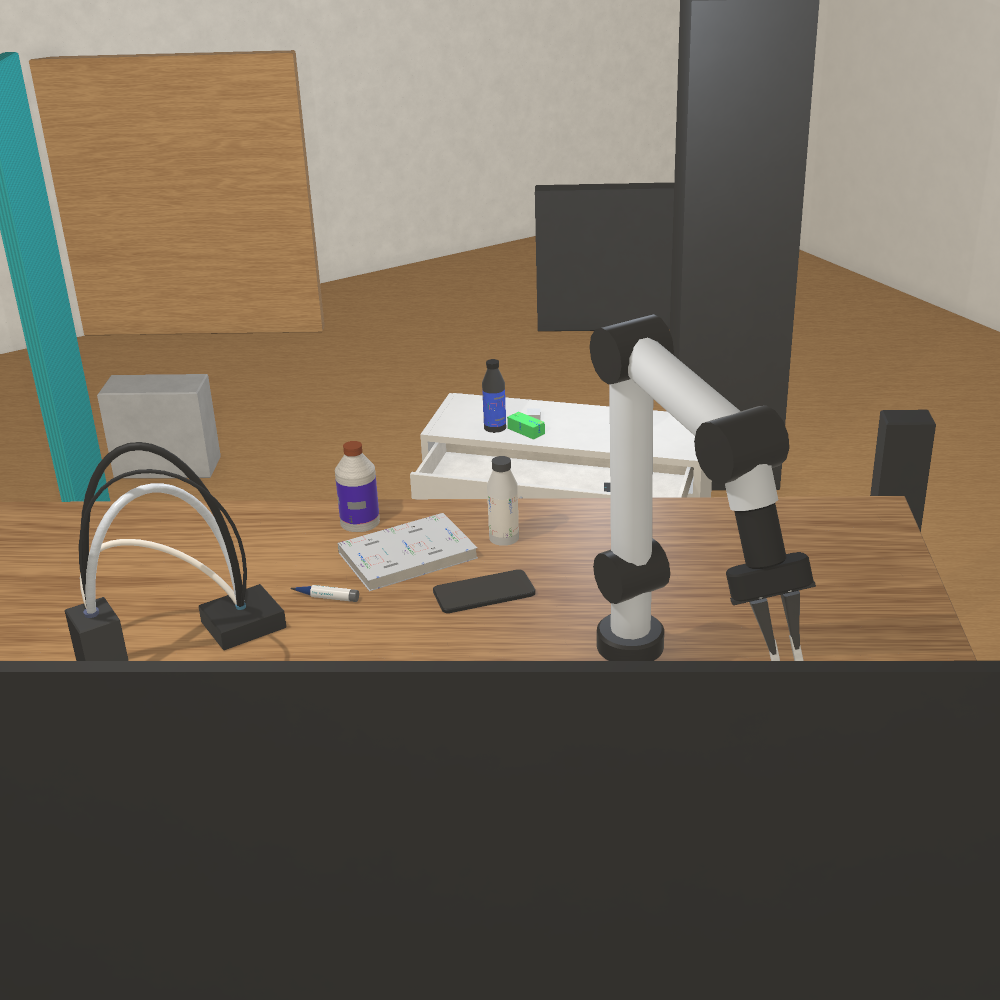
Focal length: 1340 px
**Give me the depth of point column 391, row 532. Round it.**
2.1 m

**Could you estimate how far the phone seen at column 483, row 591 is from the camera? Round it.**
2.0 m

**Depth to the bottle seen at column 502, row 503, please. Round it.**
2.1 m

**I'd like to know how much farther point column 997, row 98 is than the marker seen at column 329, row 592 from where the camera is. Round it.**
2.4 m

